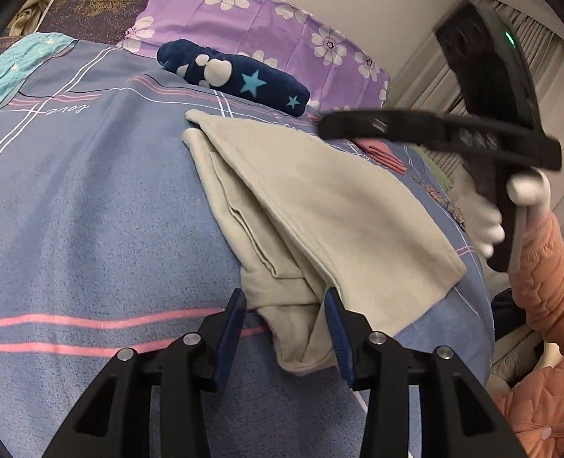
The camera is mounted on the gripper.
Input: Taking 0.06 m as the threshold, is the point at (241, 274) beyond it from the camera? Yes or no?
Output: yes
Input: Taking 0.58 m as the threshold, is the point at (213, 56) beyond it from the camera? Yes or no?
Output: no
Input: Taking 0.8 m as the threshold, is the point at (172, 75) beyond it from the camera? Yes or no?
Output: no
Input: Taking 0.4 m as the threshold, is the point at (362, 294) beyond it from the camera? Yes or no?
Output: no
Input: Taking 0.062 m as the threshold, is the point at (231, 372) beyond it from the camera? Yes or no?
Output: yes
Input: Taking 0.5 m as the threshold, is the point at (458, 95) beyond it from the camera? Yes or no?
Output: yes
